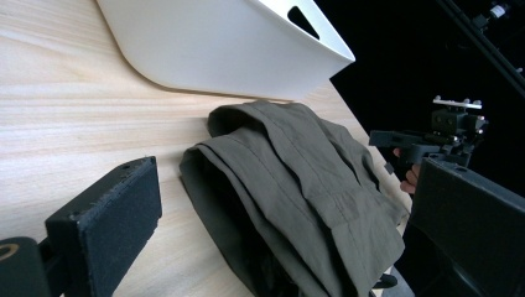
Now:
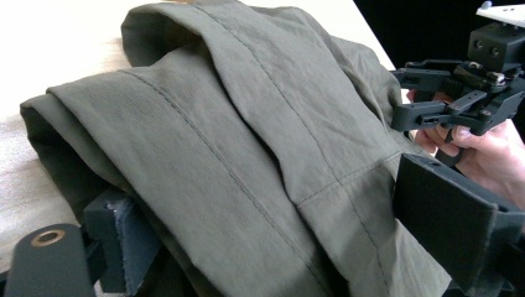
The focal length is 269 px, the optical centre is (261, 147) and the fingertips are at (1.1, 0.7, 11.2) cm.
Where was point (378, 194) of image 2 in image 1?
[348, 202]
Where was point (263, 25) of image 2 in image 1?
[285, 116]
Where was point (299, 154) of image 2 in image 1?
[308, 178]
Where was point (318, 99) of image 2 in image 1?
[316, 154]
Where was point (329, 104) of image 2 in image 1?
[322, 157]
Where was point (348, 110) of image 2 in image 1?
[330, 161]
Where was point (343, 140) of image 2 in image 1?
[330, 174]
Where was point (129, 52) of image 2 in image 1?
[207, 126]
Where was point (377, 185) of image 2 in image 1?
[349, 197]
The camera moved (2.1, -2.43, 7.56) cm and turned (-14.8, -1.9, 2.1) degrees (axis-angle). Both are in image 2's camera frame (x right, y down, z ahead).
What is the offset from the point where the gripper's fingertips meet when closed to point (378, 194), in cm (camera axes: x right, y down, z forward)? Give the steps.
In image 1: (348, 202)
Lens distortion: small
Without the rotation = (348, 202) rotated by (14.8, 1.9, -2.1) degrees = (357, 129)
Shift in y = 129 - 194 = -65 px
Pixels from centre = 129 - 147 = -18 px
Depth = (focal length * move down - pixels from centre * move ahead) / shift = (269 * (-2.43) - (-18) * 7.56) / (-65) = (-653.67 - (-136.08)) / (-65) = -517.59 / (-65) = 8.0 cm
Right of the camera = (x - centre x) * depth / focal length = (378 - 261) * 8.0 / 269 = 3.5 cm
Down from the camera = (y - centre y) * depth / focal length = (194 - 147) * 8.0 / 269 = 1.4 cm
Offset = (right, down, depth) - fingertips = (3.5, 1.4, 8.0) - (1.1, 0.7, 11.2) = (2.4, 0.7, -3.2) cm
Is that point where the fingertips would close? maybe
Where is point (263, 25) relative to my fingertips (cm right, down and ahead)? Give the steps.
In image 1: (285, 116)
Lens distortion: small
Without the rotation = (285, 116) rotated by (14.8, 1.9, -2.1) degrees = (293, 40)
Shift in x = 293 - 263 = 30 px
Pixels from centre = 293 - 261 = 32 px
Depth = (focal length * move right - pixels from centre * move ahead) / shift = (269 * 2.1 - 32 * 7.56) / 30 = (564.9 - 241.92) / 30 = 322.98 / 30 = 10.8 cm
Right of the camera = (x - centre x) * depth / focal length = (263 - 261) * 10.8 / 269 = 0.1 cm
Down from the camera = (y - centre y) * depth / focal length = (25 - 147) * 10.8 / 269 = -4.9 cm
Offset = (right, down, depth) - fingertips = (0.1, -4.9, 10.8) - (1.1, 0.7, 11.2) = (-1.0, -5.6, -0.4) cm
Is that point where the fingertips would close? no
